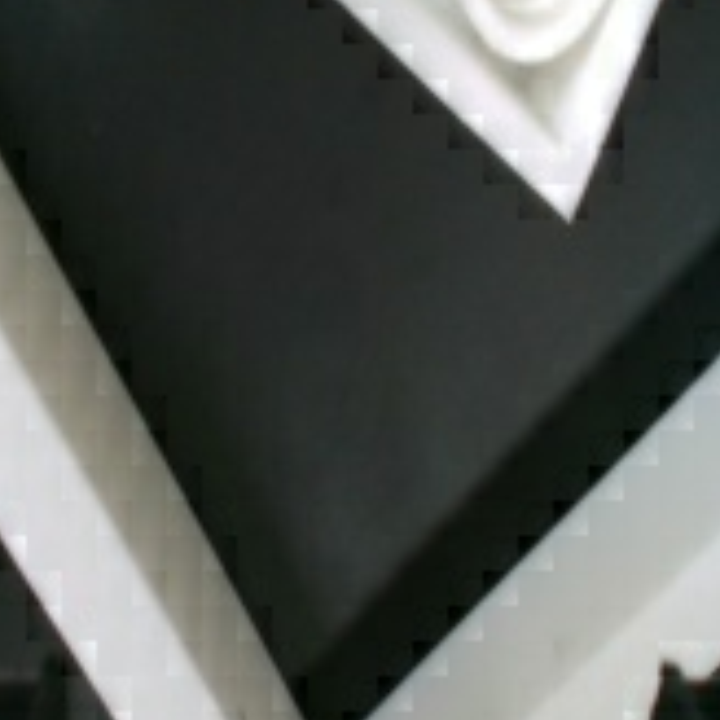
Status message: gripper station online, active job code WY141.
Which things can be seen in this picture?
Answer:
A dark flat surface, pale slanted bands along the lower sides, a white pointed piece with a rounded detail, and dark shapes in the bottom corners.
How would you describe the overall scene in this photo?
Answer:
A large, dark, smooth surface fills most of the view, bordered by pale bands that slant in from the lower left and lower right. A white pointed piece with a rounded raised shape on it reaches in from the top. The image is somewhat blurry and blocky.
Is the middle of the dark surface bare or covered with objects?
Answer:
The middle of the dark surface is bare.
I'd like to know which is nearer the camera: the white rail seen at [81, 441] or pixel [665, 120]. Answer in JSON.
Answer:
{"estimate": "white rail seen at [81, 441]"}
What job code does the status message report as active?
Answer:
WY141
